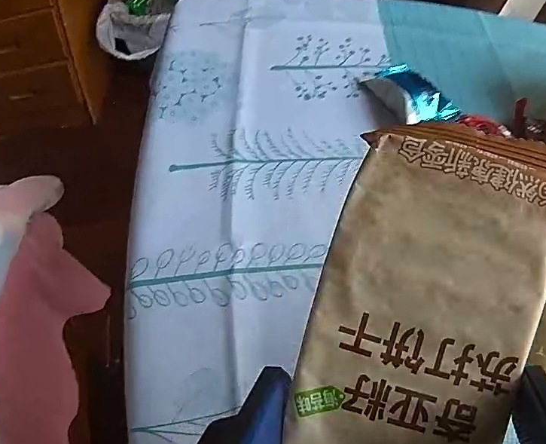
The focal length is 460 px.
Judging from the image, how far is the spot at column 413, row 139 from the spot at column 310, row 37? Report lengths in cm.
33.4

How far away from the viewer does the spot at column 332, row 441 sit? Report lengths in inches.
4.0

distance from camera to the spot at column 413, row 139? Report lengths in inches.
4.4

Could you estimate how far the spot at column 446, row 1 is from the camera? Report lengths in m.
0.872

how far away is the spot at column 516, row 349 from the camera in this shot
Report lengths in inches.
3.7

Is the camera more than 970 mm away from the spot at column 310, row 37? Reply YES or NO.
NO

